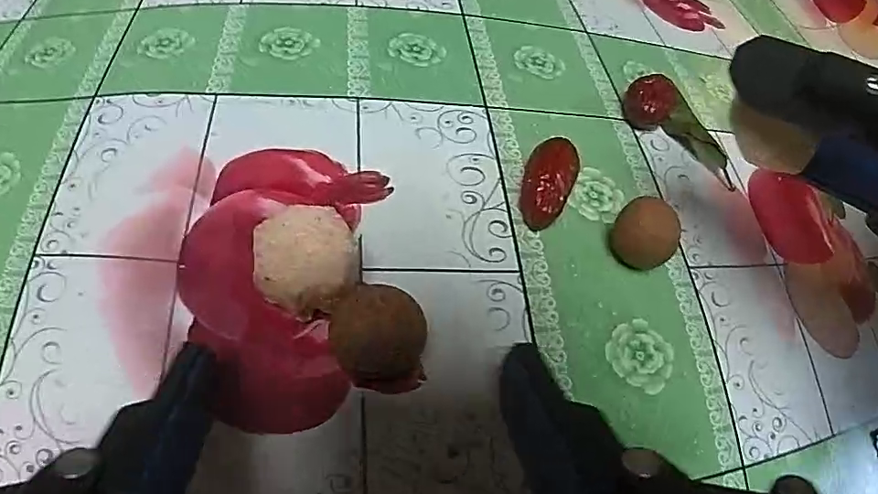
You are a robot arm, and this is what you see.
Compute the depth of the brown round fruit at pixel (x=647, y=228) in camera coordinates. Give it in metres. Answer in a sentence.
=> The brown round fruit at pixel (x=647, y=228) appears at a camera distance of 0.147 metres.
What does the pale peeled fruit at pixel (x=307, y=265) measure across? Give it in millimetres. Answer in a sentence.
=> The breadth of the pale peeled fruit at pixel (x=307, y=265) is about 25 millimetres.
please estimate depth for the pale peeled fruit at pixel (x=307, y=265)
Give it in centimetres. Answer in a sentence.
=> Looking through the camera, the pale peeled fruit at pixel (x=307, y=265) is about 13.0 centimetres away.
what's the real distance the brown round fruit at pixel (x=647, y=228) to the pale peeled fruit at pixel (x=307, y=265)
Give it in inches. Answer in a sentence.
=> The Euclidean distance from the brown round fruit at pixel (x=647, y=228) to the pale peeled fruit at pixel (x=307, y=265) measures 3.8 inches.
